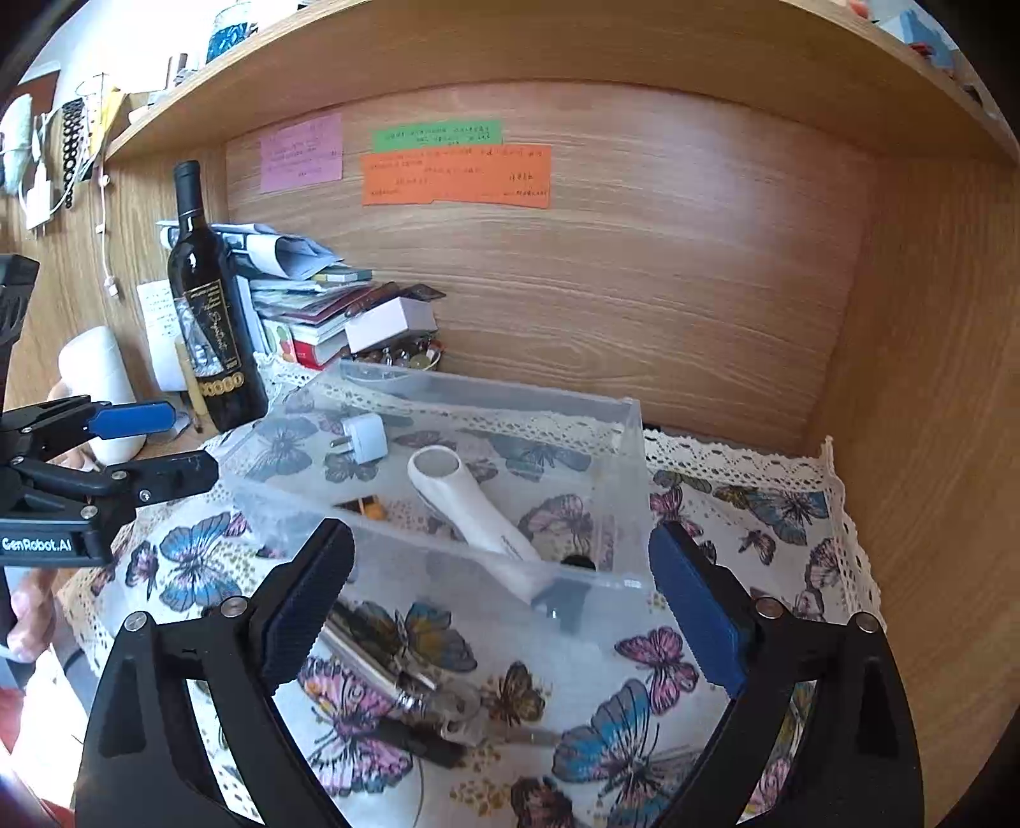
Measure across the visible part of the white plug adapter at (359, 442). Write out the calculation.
Physical size: about 3.9 cm
Endpoints: (353, 417), (365, 463)
Apparent size = sqrt((365 - 353)^2 + (463 - 417)^2) = 48 px
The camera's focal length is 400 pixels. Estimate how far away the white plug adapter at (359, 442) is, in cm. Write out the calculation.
Distance from the camera = focal length * physical size / apparent size = 400 * 3.9 / 48 = 32.5 cm
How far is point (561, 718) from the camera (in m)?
0.162
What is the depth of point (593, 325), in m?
0.380
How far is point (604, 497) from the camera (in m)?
0.301
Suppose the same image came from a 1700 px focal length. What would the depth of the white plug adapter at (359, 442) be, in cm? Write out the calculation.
Distance from the camera = focal length * physical size / apparent size = 1700 * 3.9 / 48 = 138.1 cm
